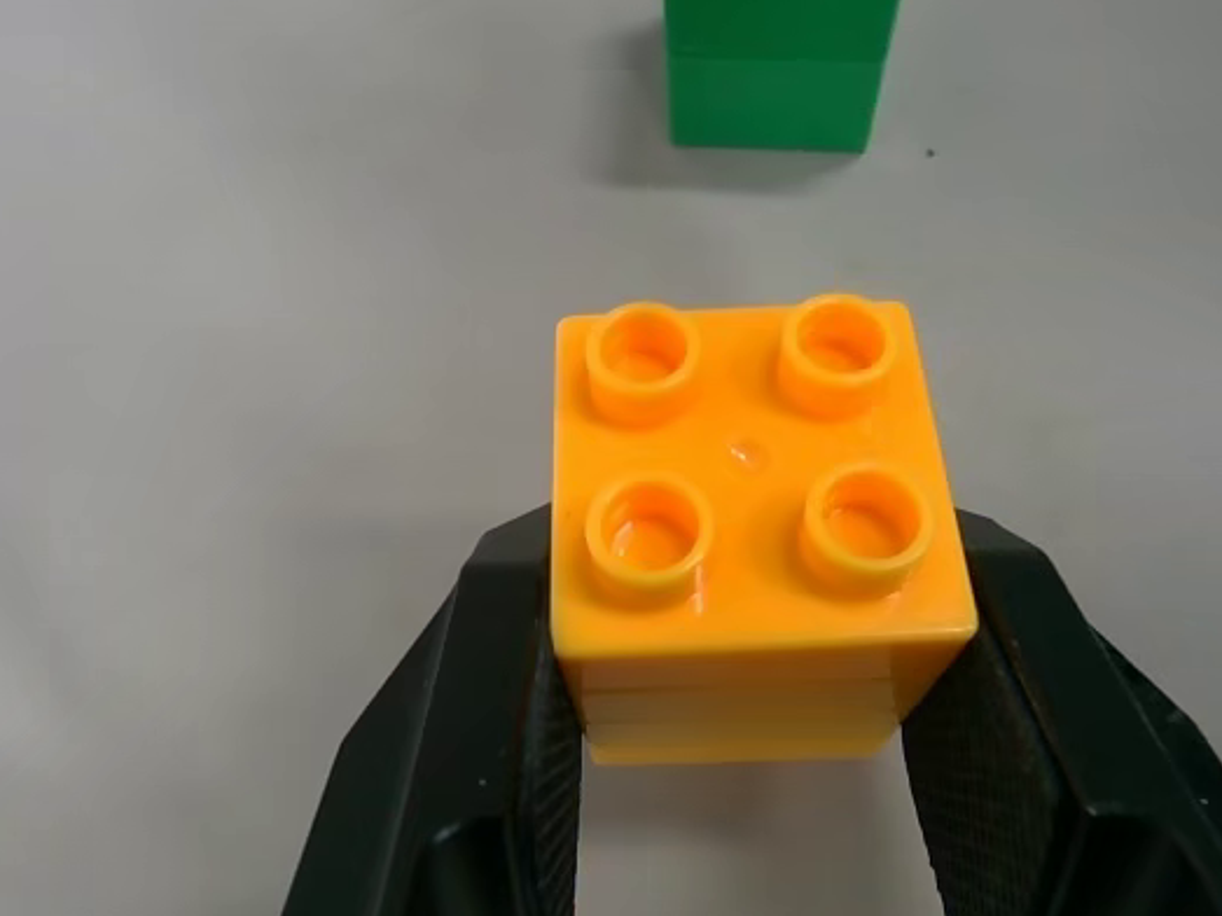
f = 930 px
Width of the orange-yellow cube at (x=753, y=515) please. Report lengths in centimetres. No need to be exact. approx. 3cm
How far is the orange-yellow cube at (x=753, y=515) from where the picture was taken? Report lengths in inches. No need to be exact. approx. 3in
